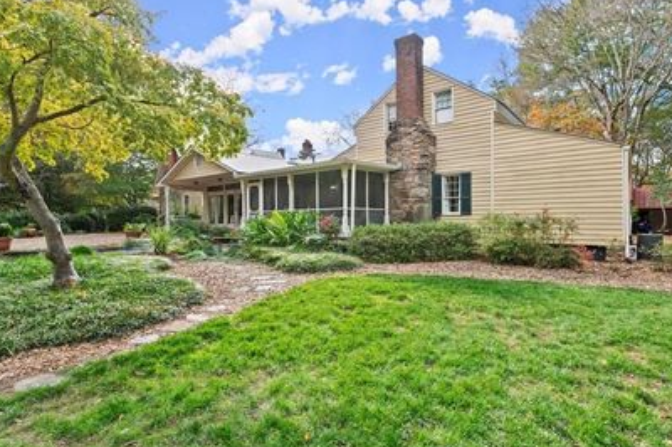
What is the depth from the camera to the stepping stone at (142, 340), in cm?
437.3
